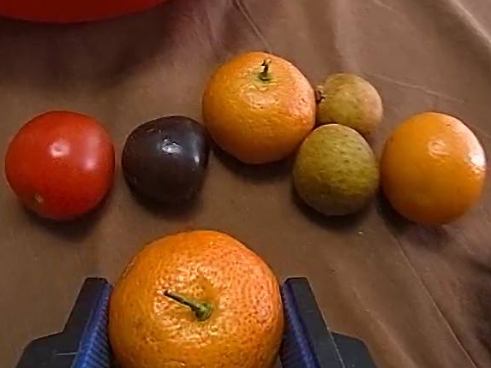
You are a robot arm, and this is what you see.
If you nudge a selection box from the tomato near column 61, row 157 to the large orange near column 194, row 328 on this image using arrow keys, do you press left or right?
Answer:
right
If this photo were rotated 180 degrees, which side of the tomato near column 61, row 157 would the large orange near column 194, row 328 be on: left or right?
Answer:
left
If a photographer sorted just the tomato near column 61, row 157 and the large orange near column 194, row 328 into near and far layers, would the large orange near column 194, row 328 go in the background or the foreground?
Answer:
the foreground
